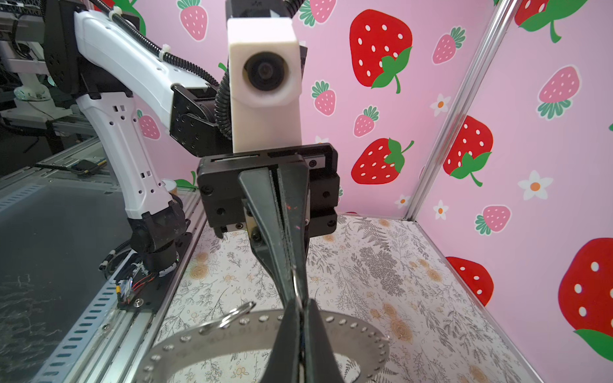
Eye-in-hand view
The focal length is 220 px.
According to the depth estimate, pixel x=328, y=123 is 69.3 centimetres from the camera.
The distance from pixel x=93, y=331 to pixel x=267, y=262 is 43.1 centimetres.
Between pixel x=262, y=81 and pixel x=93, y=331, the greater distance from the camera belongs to pixel x=93, y=331.
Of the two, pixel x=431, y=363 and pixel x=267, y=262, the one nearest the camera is pixel x=267, y=262.
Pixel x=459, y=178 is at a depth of 69.7 centimetres.
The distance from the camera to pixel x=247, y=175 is 14.3 centimetres.
